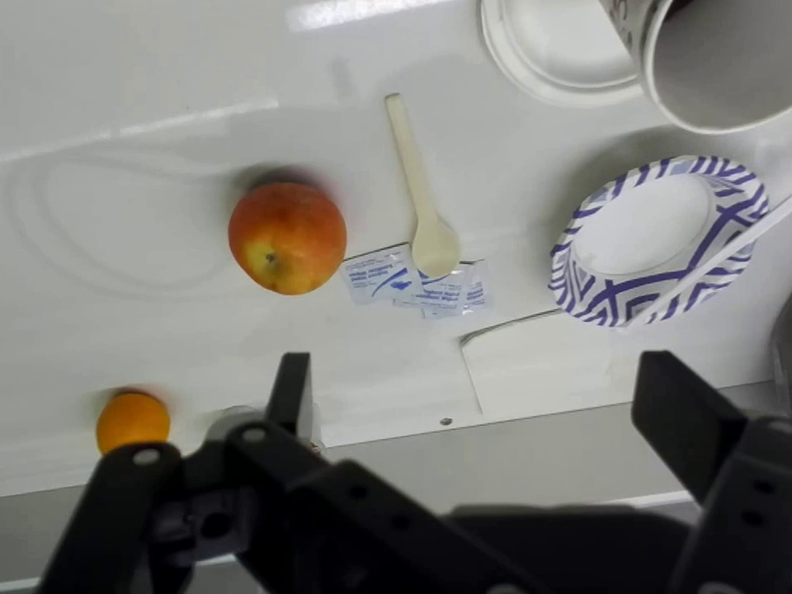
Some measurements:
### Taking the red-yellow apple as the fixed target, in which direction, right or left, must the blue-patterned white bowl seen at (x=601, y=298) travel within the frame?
left

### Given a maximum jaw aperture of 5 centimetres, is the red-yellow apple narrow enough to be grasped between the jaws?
No.

